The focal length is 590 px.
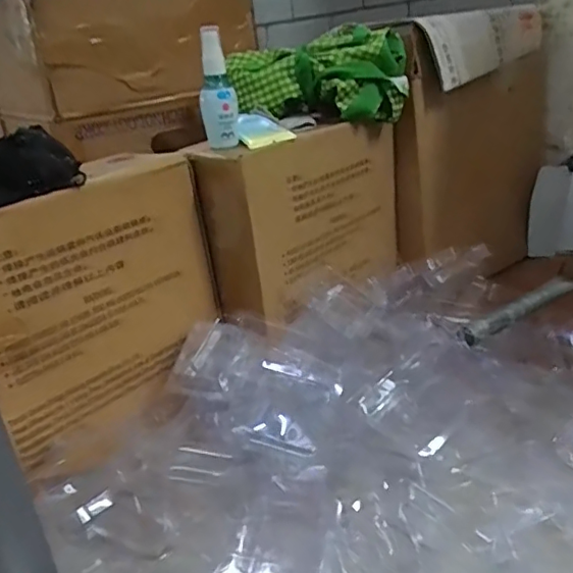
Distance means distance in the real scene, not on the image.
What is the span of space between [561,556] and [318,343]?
0.965 ft

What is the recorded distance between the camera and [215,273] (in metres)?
0.677

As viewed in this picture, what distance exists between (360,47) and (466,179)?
0.910 feet

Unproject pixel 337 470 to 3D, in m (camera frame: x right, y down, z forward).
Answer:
(0.045, 0.162, 0.523)

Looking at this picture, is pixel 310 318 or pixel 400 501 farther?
pixel 310 318

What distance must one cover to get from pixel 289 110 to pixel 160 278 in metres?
0.287

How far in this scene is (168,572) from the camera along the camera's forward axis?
46.1 centimetres

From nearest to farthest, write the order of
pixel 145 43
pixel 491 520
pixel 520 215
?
pixel 491 520
pixel 145 43
pixel 520 215

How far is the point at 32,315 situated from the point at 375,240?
45.3cm

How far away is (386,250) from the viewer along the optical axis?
0.823 m

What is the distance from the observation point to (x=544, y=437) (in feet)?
1.740

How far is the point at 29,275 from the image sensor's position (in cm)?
51.8

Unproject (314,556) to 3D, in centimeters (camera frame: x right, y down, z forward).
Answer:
(2.2, 21.1, 46.3)

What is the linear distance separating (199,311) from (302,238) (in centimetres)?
14.5

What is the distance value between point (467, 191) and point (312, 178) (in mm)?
316

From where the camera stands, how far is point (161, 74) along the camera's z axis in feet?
2.636

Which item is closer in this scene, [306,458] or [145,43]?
[306,458]

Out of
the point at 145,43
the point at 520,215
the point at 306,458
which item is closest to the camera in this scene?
the point at 306,458

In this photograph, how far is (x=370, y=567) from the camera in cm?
44.9

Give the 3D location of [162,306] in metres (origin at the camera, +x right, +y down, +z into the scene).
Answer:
(-0.134, 0.021, 0.639)

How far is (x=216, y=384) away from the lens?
603 mm

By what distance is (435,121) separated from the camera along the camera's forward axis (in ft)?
2.608

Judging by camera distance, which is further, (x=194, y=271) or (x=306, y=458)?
(x=194, y=271)
